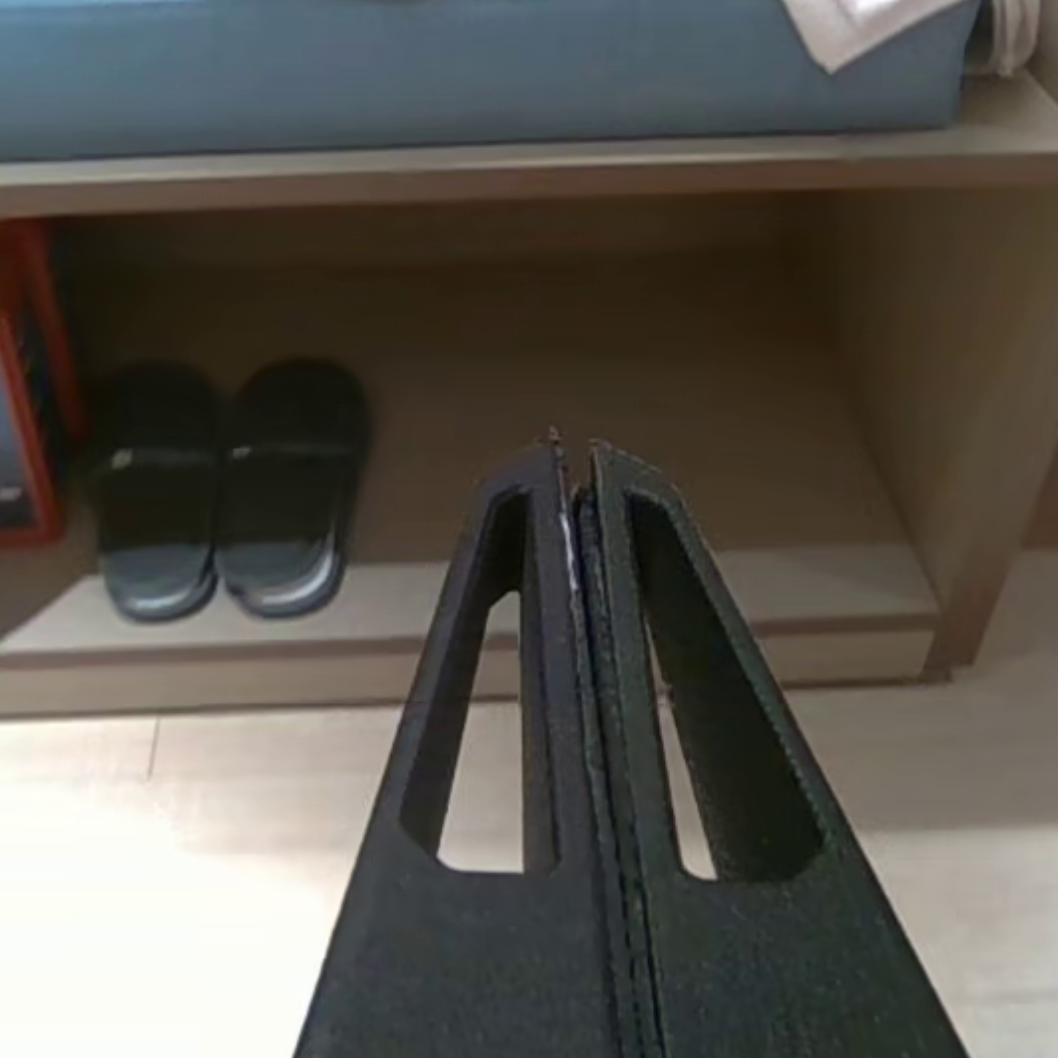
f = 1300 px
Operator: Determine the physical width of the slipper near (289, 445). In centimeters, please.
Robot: Just about 10.1 centimeters.
